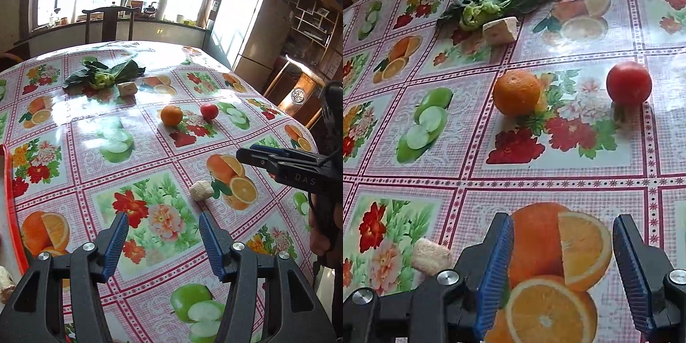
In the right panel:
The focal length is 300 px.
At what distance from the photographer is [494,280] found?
89mm

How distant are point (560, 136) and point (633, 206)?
71 millimetres

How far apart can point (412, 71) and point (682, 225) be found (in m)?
0.32

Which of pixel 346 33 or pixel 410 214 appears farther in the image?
pixel 346 33

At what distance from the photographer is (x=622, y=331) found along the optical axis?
120 millimetres

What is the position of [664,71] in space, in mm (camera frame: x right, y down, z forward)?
(112, -76, 196)

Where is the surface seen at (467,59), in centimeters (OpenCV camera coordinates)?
(-5.3, -11.6, 29.7)

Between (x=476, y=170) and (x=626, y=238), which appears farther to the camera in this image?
(x=476, y=170)

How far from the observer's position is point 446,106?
264mm

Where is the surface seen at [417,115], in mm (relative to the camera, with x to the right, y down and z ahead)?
(-95, -52, 275)

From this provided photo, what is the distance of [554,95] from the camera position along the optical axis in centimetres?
22.2

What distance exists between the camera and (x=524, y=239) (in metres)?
0.17

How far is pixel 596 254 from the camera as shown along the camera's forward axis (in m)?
0.15

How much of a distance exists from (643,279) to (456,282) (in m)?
0.05

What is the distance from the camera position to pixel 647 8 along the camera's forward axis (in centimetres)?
23.4

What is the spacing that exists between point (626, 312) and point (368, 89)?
38.2cm

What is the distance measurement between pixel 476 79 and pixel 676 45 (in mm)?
182

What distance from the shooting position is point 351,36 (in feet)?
1.51

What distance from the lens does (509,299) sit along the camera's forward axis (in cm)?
15.0

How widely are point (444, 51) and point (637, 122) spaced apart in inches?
9.69

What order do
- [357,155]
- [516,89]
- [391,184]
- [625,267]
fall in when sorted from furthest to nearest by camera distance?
[357,155], [391,184], [516,89], [625,267]

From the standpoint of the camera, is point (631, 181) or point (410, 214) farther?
point (410, 214)

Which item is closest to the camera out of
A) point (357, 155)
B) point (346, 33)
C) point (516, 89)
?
point (516, 89)
